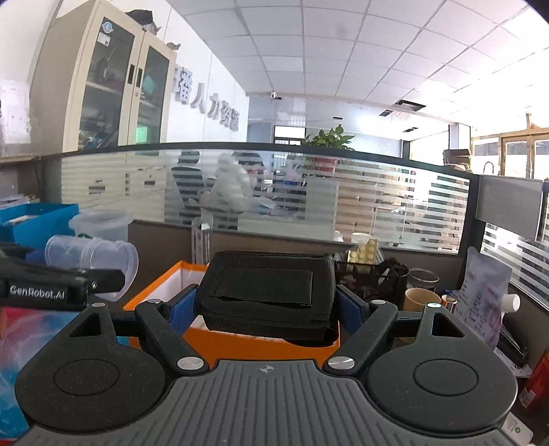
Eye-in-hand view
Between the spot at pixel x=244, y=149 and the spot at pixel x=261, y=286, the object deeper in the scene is the spot at pixel x=244, y=149.
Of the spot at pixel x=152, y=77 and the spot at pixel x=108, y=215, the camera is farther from the spot at pixel x=152, y=77.
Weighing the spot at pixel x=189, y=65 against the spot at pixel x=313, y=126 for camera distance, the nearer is the spot at pixel x=189, y=65.
